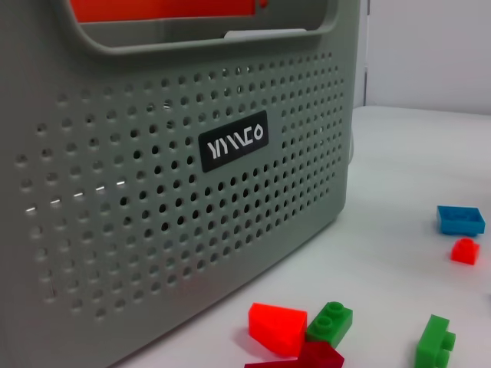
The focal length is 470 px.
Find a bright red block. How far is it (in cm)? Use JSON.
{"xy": [278, 327], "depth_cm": 25.0}
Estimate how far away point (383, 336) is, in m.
0.262
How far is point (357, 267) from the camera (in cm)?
33.4
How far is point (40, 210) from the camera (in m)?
0.193
